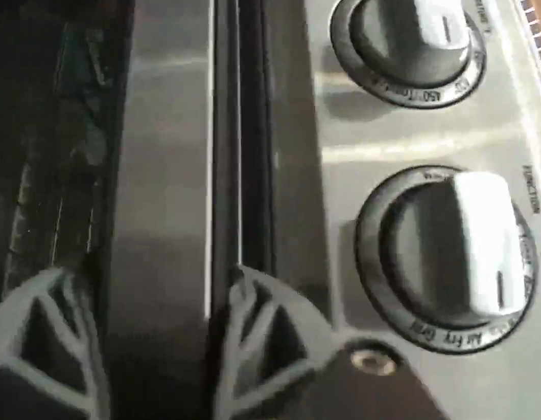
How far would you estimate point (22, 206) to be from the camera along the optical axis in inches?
6.27

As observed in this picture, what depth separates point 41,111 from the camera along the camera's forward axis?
0.557 feet

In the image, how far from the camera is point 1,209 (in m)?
0.158

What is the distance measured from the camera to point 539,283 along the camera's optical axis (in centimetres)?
14.3

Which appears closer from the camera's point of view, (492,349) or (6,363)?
(6,363)

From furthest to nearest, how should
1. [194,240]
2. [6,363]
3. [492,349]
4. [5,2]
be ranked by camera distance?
1. [5,2]
2. [492,349]
3. [194,240]
4. [6,363]

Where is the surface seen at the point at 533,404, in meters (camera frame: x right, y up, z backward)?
(0.067, -0.050, -0.134)

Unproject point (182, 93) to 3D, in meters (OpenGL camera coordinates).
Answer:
(-0.017, 0.023, -0.099)

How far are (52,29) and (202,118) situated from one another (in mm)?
121

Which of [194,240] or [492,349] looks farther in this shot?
[492,349]

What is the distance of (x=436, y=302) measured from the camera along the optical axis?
132 millimetres

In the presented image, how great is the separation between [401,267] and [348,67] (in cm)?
6.3

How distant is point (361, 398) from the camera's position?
0.254 ft

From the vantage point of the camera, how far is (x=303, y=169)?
147 millimetres

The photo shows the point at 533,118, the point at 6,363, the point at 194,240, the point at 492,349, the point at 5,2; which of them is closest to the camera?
the point at 6,363

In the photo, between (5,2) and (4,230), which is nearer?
(4,230)

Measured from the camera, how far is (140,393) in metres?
0.085

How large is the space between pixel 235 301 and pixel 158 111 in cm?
3.9

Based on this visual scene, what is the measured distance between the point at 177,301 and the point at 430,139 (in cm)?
9.7

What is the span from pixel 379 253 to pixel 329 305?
0.019 meters

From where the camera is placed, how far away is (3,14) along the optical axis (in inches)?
7.09

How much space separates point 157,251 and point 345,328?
6.3 cm

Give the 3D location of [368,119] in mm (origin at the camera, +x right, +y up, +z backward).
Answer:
(30, 26, -153)
